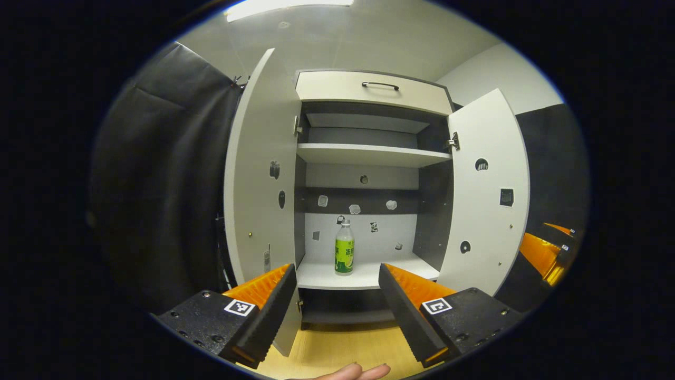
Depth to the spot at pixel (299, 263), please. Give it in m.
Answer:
That's 0.576 m.
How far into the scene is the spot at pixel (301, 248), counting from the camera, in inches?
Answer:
It's about 23.5 in away.
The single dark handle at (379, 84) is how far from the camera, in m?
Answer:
The depth is 0.408 m.
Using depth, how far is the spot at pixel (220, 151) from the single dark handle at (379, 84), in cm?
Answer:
Around 74.4 cm.
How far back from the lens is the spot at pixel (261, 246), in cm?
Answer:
The depth is 22.5 cm.
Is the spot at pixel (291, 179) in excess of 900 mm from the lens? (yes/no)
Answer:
no
